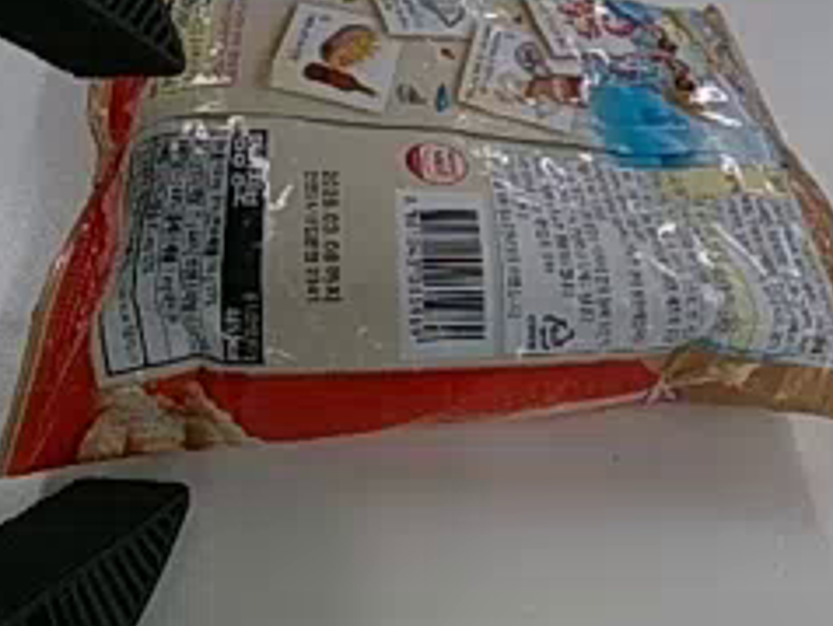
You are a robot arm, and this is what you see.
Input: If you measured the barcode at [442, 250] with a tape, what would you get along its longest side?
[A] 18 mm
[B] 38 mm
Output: B
